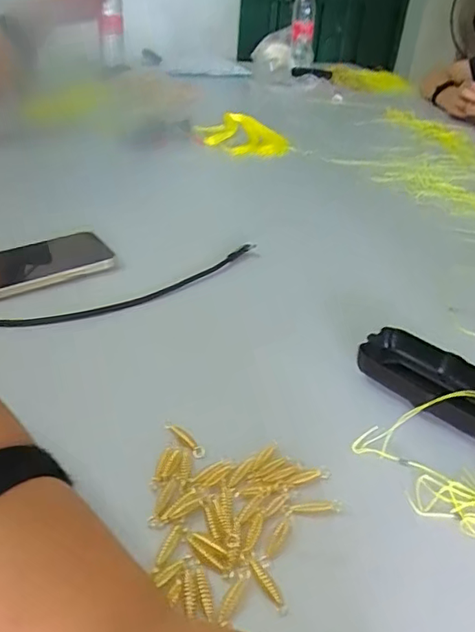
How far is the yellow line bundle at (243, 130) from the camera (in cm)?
77.4
